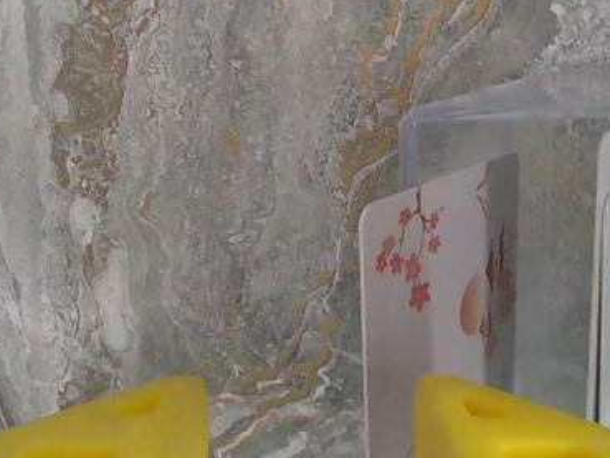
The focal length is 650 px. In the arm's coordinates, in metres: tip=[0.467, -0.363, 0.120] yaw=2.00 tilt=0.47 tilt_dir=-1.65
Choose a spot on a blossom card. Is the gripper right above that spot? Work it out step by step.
Blossom card: at (433, 300)
Going straight down, the gripper lands at: (348, 361)
Gap right in the picture ≈ 0.010 m
Gap up in the picture ≈ 0.007 m
Picture right, in the arm's axes = (cos(yaw), sin(yaw)) = (cos(2.00), sin(2.00)) = (-0.416, 0.909)
Picture up, in the arm's axes = (-sin(yaw), cos(yaw)) = (-0.909, -0.416)
Move = gap right × picture right + gap up × picture up = 0.010 × (-0.416, 0.909) + 0.007 × (-0.909, -0.416) = (-0.011, 0.006) m
New position = tip + move = (0.467, -0.363) + (-0.011, 0.006) = (0.456, -0.357) m
Length of the move = √((-0.011)² + 0.006²) = 0.013 m
Lined up (within 0.02 m)? 0.013 < 0.02, so yes
